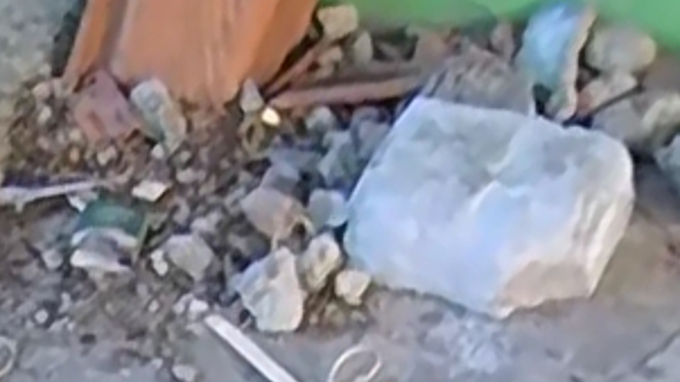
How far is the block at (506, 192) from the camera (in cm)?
131.3
